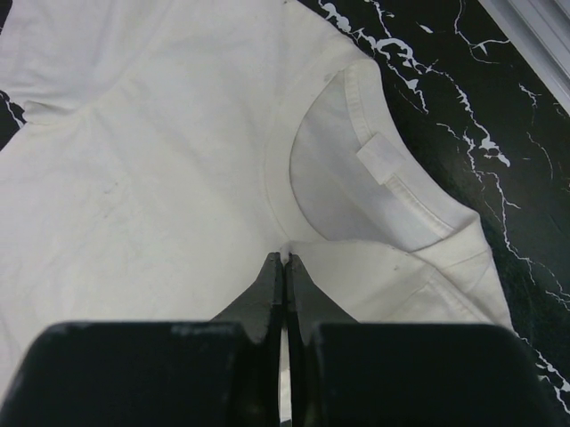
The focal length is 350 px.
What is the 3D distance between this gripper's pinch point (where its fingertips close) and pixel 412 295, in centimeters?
15.3

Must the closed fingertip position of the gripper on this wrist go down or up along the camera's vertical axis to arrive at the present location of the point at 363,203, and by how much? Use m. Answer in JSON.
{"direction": "up", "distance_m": 0.031}

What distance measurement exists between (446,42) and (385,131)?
0.247 feet

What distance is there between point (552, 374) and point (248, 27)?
361 mm

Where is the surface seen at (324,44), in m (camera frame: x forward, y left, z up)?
(0.271, -0.028, 0.135)

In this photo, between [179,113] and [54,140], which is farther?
[54,140]

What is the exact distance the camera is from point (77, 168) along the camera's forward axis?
13.35 inches

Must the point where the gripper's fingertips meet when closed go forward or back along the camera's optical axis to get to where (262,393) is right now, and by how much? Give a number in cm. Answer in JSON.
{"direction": "back", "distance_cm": 9.1}

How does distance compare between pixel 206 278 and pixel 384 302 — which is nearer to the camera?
pixel 384 302

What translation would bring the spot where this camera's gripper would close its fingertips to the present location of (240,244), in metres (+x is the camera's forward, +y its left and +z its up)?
(0.157, 0.040, -0.004)

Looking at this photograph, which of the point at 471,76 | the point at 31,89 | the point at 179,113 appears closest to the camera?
the point at 471,76

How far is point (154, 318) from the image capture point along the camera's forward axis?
338mm

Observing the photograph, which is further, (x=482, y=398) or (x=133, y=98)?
(x=133, y=98)

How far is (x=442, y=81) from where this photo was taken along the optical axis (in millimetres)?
255

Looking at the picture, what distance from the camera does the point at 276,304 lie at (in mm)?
93

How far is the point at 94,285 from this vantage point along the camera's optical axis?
0.349 m

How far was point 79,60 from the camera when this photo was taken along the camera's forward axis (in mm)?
324

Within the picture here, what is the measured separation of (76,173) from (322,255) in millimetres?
255

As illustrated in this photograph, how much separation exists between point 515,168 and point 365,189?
10.7 cm

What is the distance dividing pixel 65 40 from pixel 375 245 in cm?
34.0

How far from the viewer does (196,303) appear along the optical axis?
0.320 m

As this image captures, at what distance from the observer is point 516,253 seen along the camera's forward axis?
256 millimetres

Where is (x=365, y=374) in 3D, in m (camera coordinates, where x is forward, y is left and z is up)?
(0.031, -0.007, -0.014)

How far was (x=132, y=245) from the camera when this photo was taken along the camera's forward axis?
333mm

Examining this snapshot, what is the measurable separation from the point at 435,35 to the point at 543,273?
192mm

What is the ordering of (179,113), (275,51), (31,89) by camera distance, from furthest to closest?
(31,89) → (179,113) → (275,51)

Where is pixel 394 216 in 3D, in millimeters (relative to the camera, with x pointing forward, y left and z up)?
(274, -83, 1)
